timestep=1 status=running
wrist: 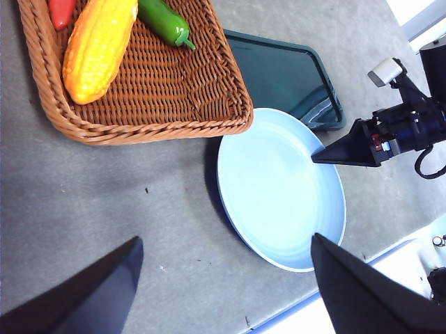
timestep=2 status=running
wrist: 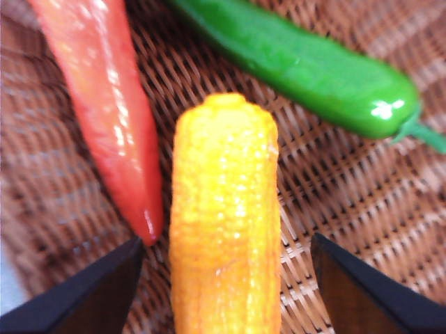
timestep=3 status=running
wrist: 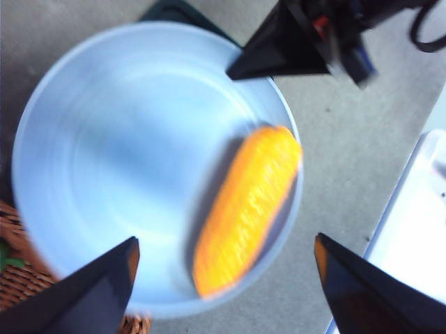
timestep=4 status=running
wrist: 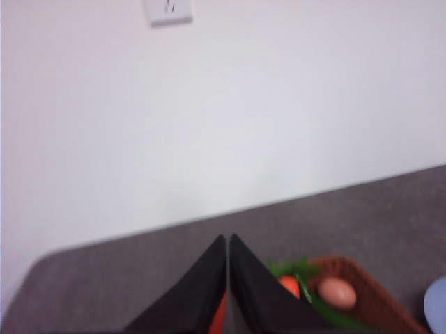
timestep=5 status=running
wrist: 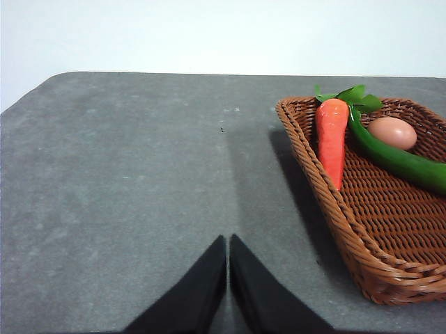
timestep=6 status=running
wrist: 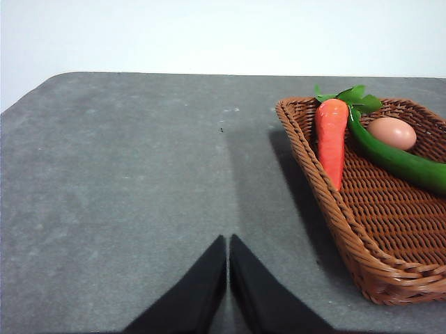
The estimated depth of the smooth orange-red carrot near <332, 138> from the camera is 35.2 cm.
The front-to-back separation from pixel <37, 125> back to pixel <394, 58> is 25.8 cm.
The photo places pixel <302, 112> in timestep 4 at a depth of 76.9 cm.
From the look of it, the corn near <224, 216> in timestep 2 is 11.7 cm from the camera.
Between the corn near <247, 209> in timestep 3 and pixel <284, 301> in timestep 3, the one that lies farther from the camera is pixel <284, 301> in timestep 3.
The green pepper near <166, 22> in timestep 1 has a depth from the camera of 34.5 cm.
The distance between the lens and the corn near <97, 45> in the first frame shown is 27.0 cm.
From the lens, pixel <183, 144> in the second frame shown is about 12.3 cm away.
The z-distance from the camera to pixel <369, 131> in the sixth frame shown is 40.7 cm.
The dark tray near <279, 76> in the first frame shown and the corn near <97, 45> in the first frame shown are 29.7 cm apart.
